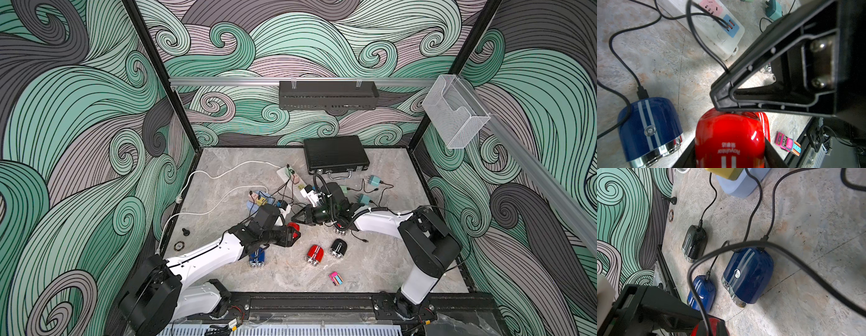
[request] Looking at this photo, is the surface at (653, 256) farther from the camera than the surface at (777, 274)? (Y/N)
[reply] Y
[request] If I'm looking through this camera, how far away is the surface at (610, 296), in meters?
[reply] 0.073 metres
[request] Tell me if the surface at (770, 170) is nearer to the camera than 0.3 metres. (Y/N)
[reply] Y
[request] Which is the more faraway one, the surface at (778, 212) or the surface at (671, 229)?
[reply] the surface at (671, 229)
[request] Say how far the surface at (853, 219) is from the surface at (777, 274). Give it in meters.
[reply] 0.078 metres
